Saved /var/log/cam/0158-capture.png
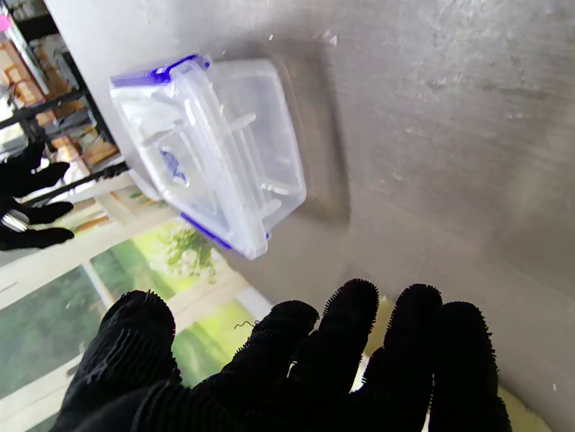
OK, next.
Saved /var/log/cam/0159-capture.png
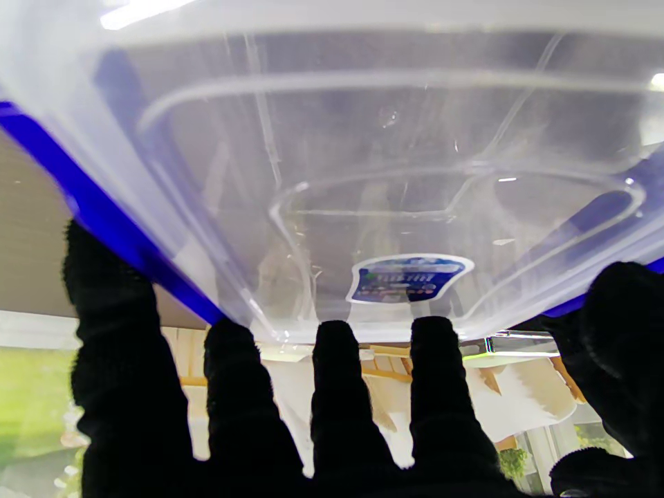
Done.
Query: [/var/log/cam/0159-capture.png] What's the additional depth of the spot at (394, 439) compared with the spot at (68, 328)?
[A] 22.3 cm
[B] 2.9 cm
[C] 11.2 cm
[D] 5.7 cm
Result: [A]
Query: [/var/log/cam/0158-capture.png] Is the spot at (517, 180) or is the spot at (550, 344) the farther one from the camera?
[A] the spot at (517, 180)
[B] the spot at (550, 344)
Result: [B]
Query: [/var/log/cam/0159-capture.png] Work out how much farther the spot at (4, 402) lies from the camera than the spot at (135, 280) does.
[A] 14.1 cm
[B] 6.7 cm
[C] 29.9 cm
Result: [C]
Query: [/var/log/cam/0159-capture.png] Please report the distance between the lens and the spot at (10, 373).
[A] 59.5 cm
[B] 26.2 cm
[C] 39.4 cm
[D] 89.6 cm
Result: [C]
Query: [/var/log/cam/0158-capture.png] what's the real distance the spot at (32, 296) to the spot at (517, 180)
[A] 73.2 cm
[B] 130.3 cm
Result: [A]
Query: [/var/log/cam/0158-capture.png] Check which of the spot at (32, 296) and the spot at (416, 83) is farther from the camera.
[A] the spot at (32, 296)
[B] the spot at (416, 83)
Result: [A]
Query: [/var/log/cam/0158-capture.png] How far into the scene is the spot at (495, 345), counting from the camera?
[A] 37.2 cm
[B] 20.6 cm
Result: [B]
